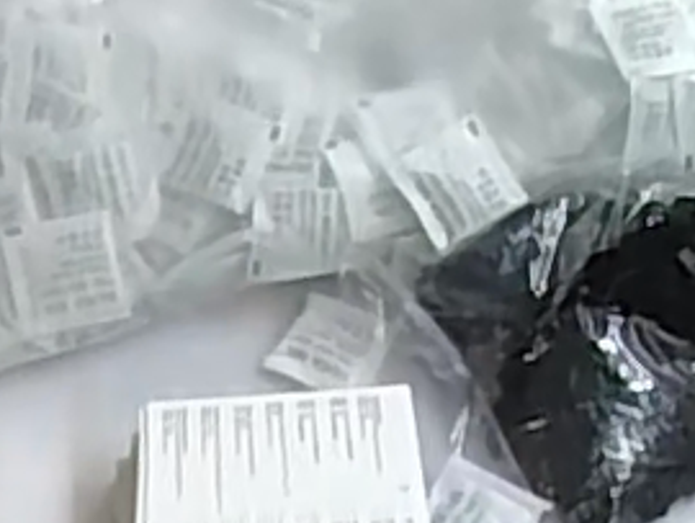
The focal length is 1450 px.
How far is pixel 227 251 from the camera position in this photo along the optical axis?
1.802 feet

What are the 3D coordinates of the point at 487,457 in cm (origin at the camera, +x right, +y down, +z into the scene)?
(5.1, 7.1, 52.0)

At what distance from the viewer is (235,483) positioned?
0.48 metres

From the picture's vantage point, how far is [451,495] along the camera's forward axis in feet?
1.68

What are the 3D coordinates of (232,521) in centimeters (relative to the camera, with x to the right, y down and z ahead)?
(-3.7, 8.4, 47.4)

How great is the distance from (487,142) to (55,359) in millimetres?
184

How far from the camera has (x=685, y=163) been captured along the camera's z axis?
1.930 ft

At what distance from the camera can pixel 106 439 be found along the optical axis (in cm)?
53.7

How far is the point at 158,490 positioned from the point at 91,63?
0.608 feet

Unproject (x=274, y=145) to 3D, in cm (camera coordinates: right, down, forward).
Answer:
(-2.8, -4.4, 56.0)

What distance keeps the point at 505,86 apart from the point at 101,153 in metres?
0.16

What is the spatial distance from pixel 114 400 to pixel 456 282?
135 millimetres

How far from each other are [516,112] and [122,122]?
6.09 inches

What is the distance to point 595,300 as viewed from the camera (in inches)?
20.60

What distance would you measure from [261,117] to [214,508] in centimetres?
16.3

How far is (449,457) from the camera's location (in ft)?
1.71

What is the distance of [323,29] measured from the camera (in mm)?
600

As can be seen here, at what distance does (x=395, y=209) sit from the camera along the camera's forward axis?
0.56 meters
